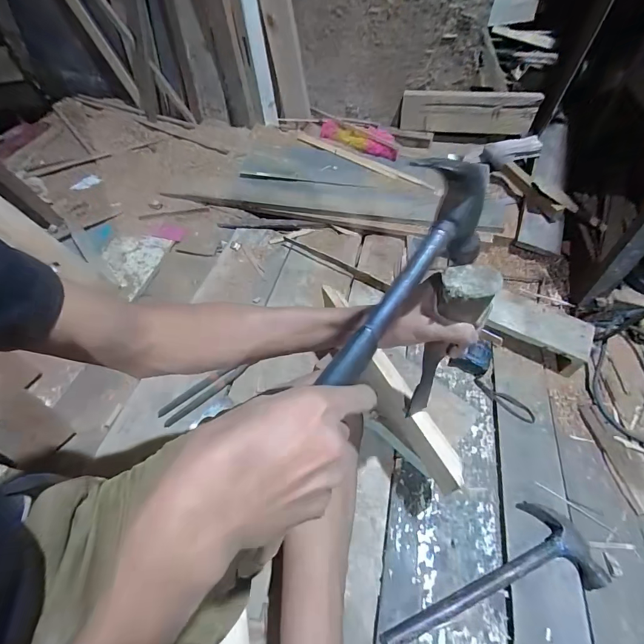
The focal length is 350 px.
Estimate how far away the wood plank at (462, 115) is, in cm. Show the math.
Edges: (399, 110), (536, 113)
Physical size across the view: about 43.9 cm
Size in pixels = sqrt((536 - 399)^2 + (113 - 110)^2) = 137 px
Distance from the camera = focal length * physical size / size in pixels = 350 * 43.9 / 137 = 112.2 cm
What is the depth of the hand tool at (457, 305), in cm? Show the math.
Edges: (451, 266), (421, 411)
Physical size across the view: about 17.1 cm
Size in pixels = sqrt((451 - 421)^2 + (411 - 266)^2) = 148 px
Distance from the camera = focal length * physical size / size in pixels = 350 * 17.1 / 148 = 40.4 cm
